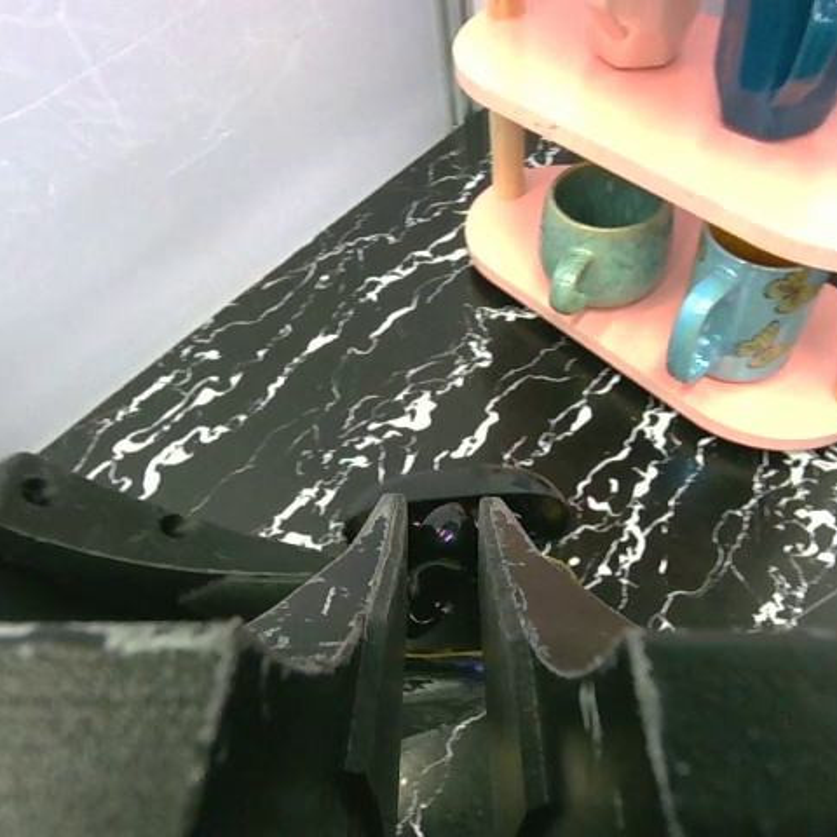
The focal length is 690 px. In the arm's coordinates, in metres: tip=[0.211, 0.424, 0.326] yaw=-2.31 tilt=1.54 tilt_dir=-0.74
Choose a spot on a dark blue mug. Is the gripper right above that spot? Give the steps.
Dark blue mug: pixel (787, 53)
Spot straight below the gripper: (447, 528)
Gap right in the image ≈ 0.171 m
Gap up in the image ≈ 0.287 m
Image right, in the arm's axes = (cos(yaw), sin(yaw)) = (cos(-2.31), sin(-2.31)) = (-0.674, -0.739)
Image up, in the arm's axes = (-sin(yaw), cos(yaw)) = (0.739, -0.674)
Move = gap right × image right + gap up × image up = 0.171 × (-0.674, -0.739) + 0.287 × (0.739, -0.674) = (0.097, -0.320) m
New position = tip + move = (0.211, 0.424) + (0.097, -0.320) = (0.308, 0.104) m
Length of the move = √(0.097² + (-0.320)²) = 0.334 m
Lined up (within 0.02 m)? 0.334 ≥ 0.02, so no
